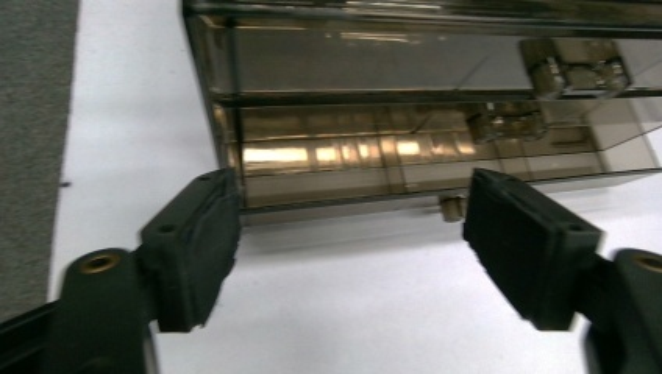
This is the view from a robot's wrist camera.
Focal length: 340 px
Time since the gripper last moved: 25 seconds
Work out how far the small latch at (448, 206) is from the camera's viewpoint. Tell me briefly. Relative to the camera, the small latch at (448, 206) sits at a depth of 162 mm.
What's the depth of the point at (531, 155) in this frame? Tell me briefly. Along the camera's viewing axis, the point at (531, 155) is 204 mm out.
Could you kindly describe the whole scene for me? A see-through, smoky brown plastic container with small latch-like fittings sits on a white surface, with bright reflections showing in it. Black gripper fingers reach in from the lower left and lower right. A strip of dark grey textured material is visible along the left edge.
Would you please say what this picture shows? Two black gripper fingers are positioned in front of a translucent brownish plastic container on a white surface.
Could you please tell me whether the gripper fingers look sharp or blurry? They look somewhat blurry.
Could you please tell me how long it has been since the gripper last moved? It has been 25 seconds since the gripper last moved.
